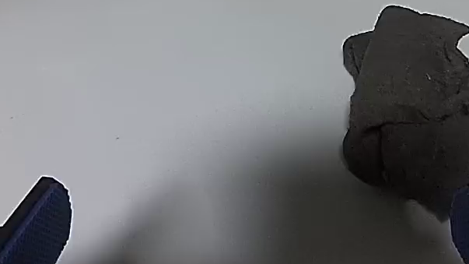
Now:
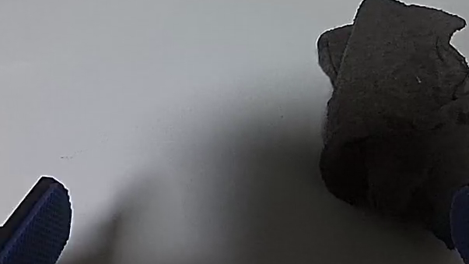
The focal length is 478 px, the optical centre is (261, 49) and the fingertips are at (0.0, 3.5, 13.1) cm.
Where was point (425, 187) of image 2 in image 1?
[433, 169]
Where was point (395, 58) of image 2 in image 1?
[408, 57]
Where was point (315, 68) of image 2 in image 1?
[339, 71]
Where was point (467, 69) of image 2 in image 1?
out of view
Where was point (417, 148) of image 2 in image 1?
[426, 134]
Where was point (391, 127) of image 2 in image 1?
[404, 115]
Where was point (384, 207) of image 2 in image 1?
[397, 185]
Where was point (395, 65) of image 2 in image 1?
[408, 63]
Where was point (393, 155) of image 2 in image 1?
[406, 140]
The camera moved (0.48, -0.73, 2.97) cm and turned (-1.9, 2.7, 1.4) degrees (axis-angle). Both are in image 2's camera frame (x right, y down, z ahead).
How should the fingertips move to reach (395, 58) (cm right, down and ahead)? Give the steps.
Match in image 1: (408, 57)
Lens distortion: small
Corrected for the turn = (408, 57) rotated by (1.9, -2.7, -1.4) degrees = (384, 38)
Parallax in y = 38 − 58 = -20 px
Pixels from centre = 38 − 49 = -11 px
Depth = (focal length × move down − pixels from centre × move ahead) / parallax = (478 × (-0.73) − (-11) × 2.97) / (-20) = (-348.94 − (-32.67)) / (-20) = -316.27 / (-20) = 15.8 cm
Right of the camera ≈ 4.6 cm
Down from the camera ≈ 0.3 cm
From the fingertips = (right, down, depth) − fingertips = (4.6, 0.3, 15.8) − (0.0, 3.5, 13.1) = (4.6, -3.2, 2.7) cm
Would the fingertips close on that exact spot? no
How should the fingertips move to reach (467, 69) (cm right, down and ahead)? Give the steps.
Match in image 1: out of view, so can't triangulate
Depth by eye ≈ 15.6 cm
Right of the camera ≈ 7.2 cm
Down from the camera ≈ 0.7 cm
From the fingertips = (right, down, depth) − fingertips = (7.2, 0.7, 15.6) − (0.0, 3.5, 13.1) = (7.2, -2.8, 2.5) cm
Would the fingertips close on that exact spot? no
